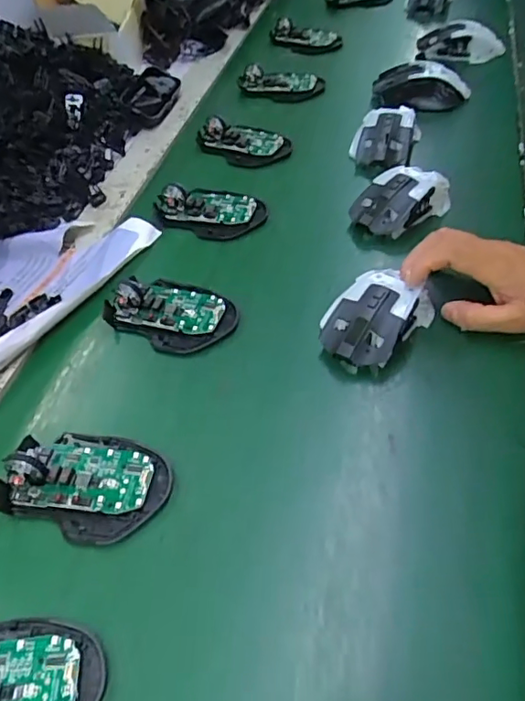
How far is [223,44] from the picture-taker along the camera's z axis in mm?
875

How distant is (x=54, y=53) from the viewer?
717mm

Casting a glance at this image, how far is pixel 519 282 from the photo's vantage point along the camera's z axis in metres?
0.405

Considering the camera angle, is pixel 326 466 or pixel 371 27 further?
pixel 371 27

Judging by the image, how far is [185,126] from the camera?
0.696 metres

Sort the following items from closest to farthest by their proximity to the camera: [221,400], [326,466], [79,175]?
[326,466]
[221,400]
[79,175]

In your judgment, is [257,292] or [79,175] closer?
[257,292]

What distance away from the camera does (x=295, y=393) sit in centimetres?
41.3

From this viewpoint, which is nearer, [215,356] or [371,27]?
[215,356]

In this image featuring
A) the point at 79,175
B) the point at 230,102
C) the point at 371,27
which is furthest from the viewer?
the point at 371,27

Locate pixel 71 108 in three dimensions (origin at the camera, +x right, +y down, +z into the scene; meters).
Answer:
(-0.242, -0.307, 0.692)

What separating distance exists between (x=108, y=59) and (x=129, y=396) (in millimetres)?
580

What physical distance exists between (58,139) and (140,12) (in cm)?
40.6

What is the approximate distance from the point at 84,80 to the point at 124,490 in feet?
1.965

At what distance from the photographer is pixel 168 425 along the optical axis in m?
0.391

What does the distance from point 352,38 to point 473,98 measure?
32.0 cm

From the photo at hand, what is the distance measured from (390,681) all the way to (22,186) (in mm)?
560

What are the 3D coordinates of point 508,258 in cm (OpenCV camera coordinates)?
(18.6, -6.9, 41.1)

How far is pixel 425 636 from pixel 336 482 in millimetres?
98

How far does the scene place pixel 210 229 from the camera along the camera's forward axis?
542mm

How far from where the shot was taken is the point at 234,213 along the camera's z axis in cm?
55.2

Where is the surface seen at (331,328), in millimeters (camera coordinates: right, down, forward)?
(54, -17, 423)

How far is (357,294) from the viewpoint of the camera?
0.429 m
